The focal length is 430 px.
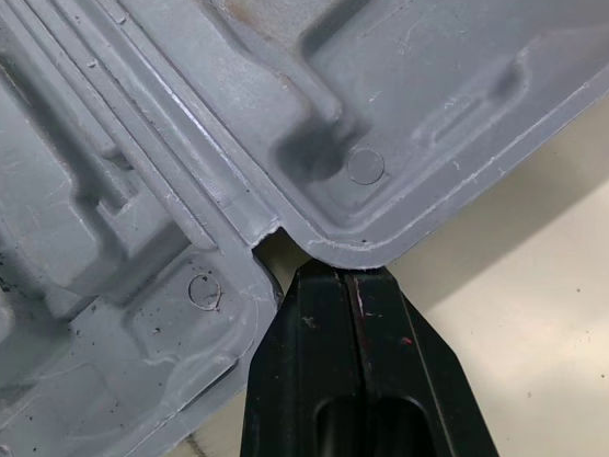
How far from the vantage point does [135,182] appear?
0.319ft

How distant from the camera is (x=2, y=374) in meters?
0.103

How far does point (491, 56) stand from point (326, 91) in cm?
3.4

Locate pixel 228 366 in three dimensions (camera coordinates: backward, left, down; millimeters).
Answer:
(-86, 15, 28)

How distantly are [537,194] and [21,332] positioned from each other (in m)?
0.123

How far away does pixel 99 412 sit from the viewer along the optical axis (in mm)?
102

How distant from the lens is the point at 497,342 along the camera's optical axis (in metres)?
0.098

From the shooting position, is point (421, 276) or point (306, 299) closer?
point (306, 299)

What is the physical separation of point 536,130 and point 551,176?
0.024 meters

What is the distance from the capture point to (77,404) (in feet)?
0.341

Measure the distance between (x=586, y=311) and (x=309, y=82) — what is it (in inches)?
3.10

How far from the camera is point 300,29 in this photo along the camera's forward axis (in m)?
0.092

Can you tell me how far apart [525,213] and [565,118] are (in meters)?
0.027

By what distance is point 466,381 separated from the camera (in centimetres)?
6.1

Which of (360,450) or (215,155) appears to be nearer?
(360,450)

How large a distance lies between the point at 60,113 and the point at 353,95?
0.070 metres

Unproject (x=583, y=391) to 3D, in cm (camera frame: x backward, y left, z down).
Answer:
(-9.4, -6.1, 3.6)

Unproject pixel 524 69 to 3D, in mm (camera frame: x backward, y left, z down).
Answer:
(-80, -41, -30)

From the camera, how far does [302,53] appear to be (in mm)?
93

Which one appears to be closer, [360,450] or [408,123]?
[360,450]

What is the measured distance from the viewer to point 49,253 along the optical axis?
3.79 inches
